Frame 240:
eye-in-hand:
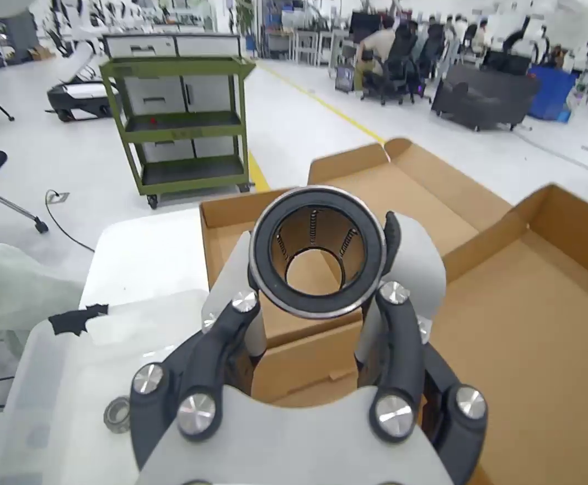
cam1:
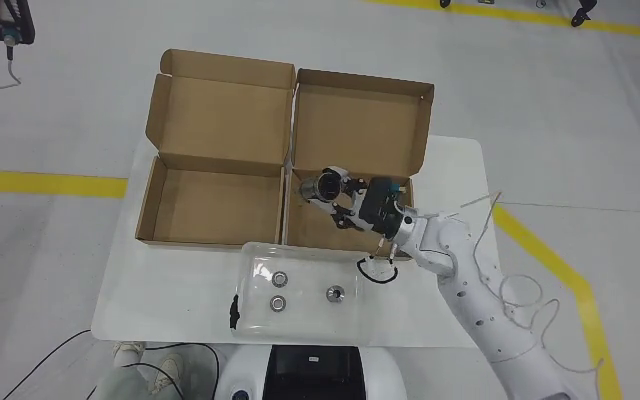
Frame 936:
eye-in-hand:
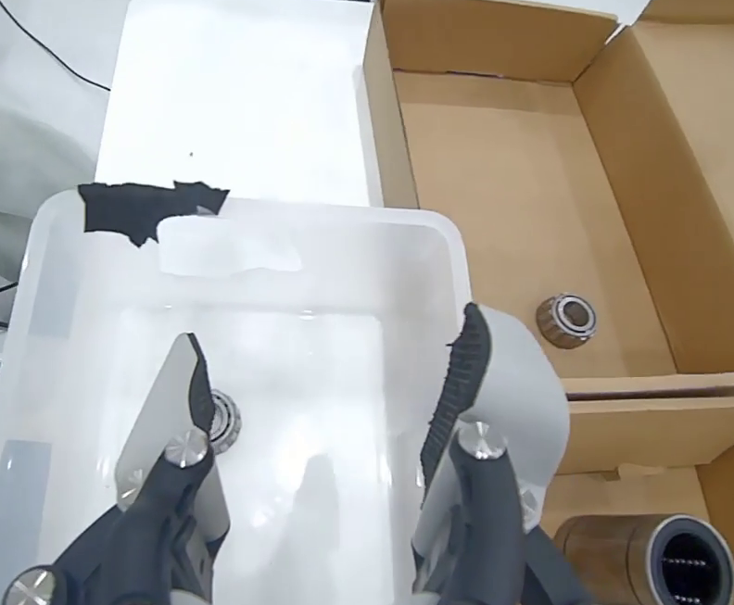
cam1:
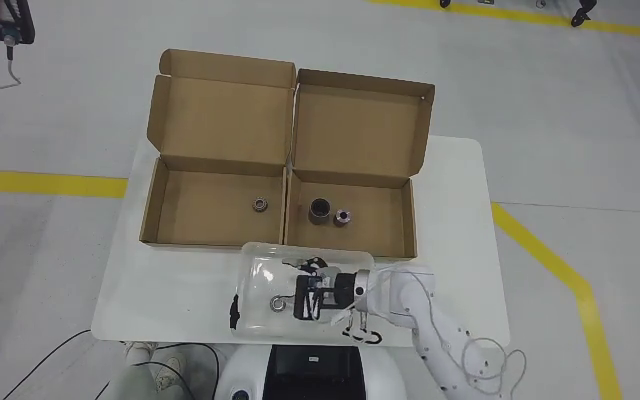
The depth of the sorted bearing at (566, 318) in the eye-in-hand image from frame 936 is 0.31 meters.
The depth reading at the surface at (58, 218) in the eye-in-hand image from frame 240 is 1.48 meters.
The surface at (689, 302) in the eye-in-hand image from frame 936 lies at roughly 0.33 meters from the camera.
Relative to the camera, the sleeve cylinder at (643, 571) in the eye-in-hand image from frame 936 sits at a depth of 0.20 meters.
